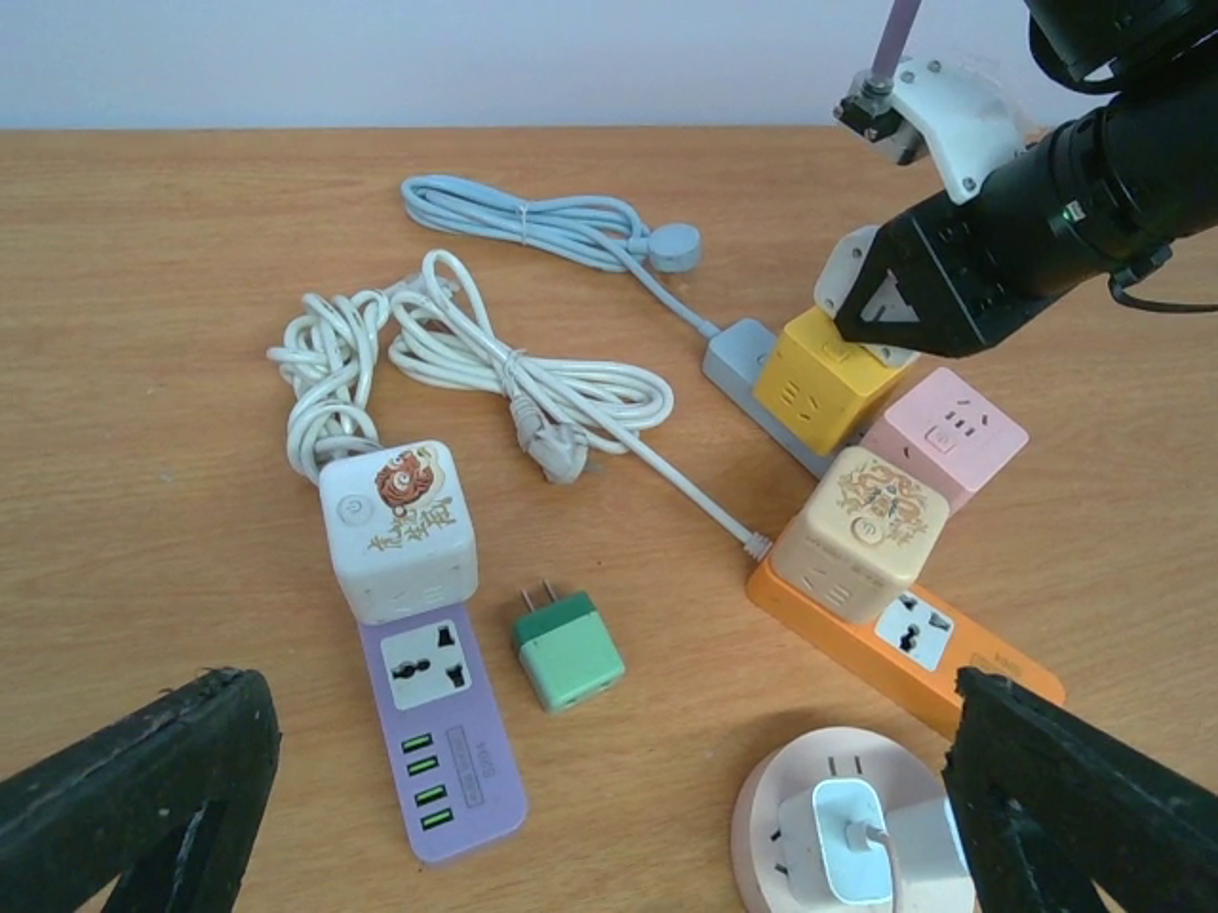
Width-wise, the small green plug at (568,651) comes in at 43mm.
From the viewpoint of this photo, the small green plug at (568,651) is 348mm away.
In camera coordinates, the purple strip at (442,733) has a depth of 316mm.
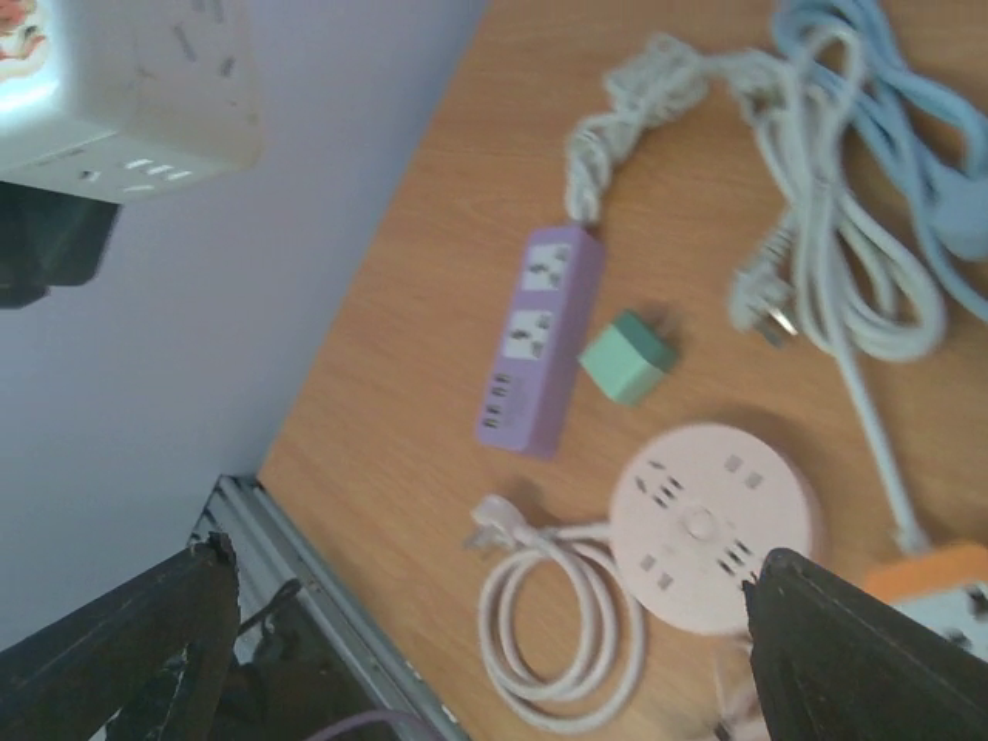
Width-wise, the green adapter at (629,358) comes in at 47mm.
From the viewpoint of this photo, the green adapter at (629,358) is 355mm away.
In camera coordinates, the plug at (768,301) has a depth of 308mm.
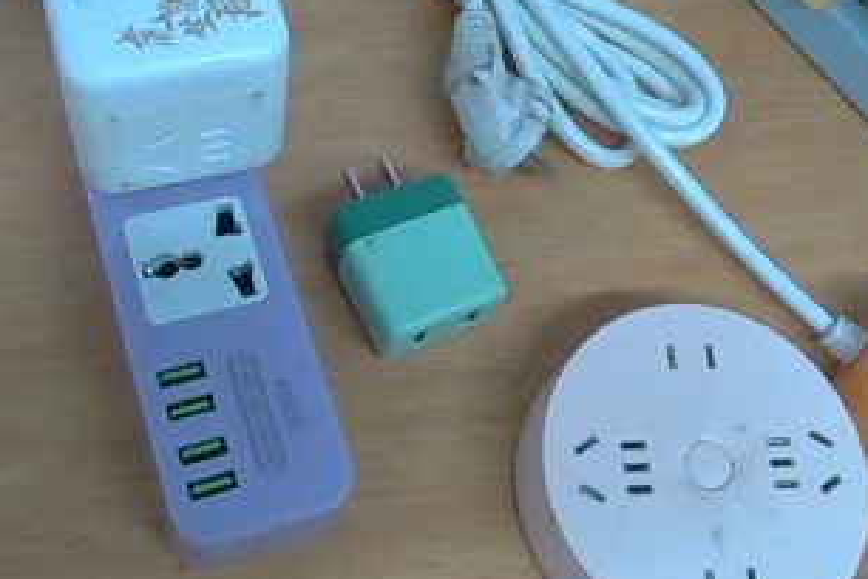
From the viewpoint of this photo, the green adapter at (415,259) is 330mm away.
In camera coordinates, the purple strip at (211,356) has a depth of 300mm.
